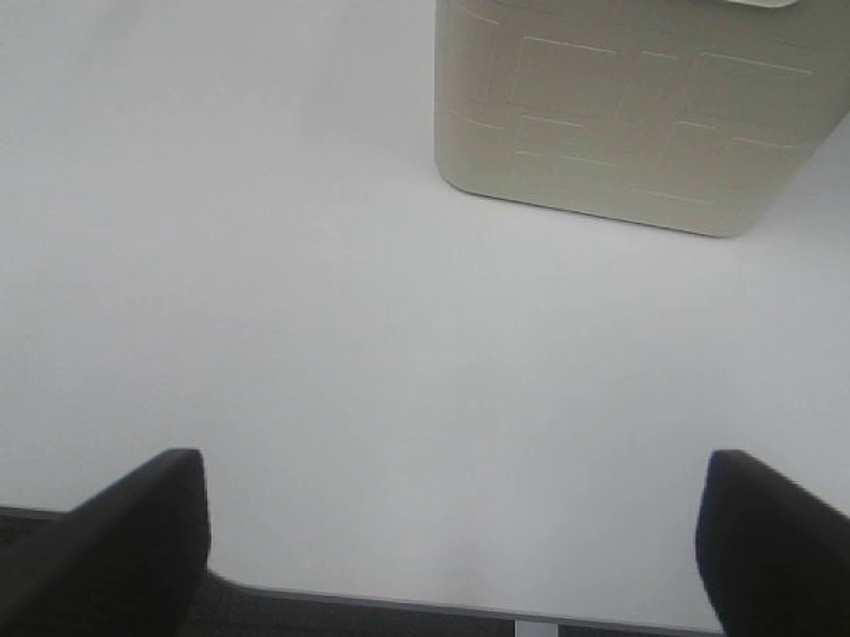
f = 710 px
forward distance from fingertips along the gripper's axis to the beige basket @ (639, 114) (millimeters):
270
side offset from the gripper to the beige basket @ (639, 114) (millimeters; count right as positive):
99
